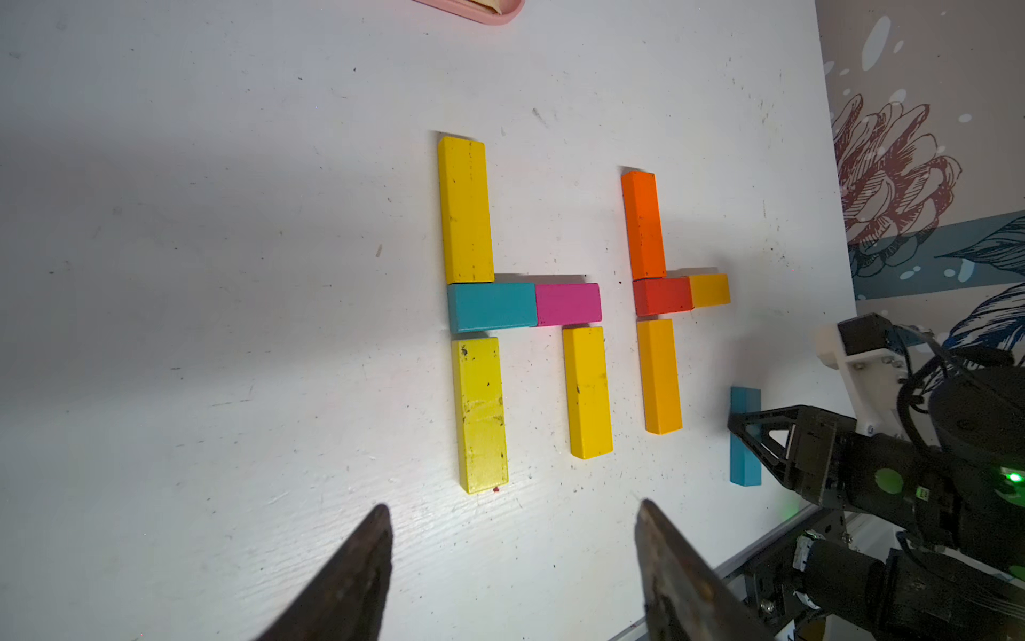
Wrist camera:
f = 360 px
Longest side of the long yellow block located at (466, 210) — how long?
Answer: 0.089 metres.
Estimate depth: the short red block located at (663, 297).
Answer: 0.314 metres.
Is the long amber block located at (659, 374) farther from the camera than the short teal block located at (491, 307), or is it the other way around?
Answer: The long amber block.
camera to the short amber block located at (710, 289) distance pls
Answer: 0.349 metres.
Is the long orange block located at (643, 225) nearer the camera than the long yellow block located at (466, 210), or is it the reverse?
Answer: The long yellow block.
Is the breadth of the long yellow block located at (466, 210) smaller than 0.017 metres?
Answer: No.
